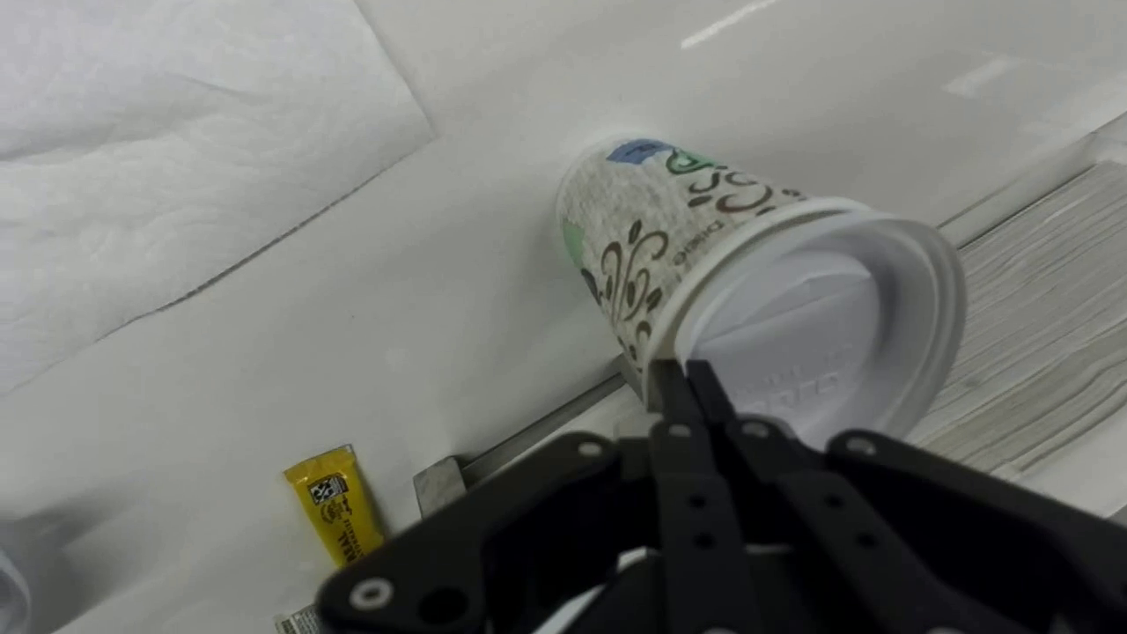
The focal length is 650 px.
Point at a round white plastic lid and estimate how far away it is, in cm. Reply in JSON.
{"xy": [792, 339], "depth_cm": 18.2}
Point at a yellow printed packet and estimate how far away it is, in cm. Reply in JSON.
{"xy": [334, 507], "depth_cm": 30.2}
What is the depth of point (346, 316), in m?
0.260
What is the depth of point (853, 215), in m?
0.162
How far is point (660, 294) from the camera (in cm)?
17.3
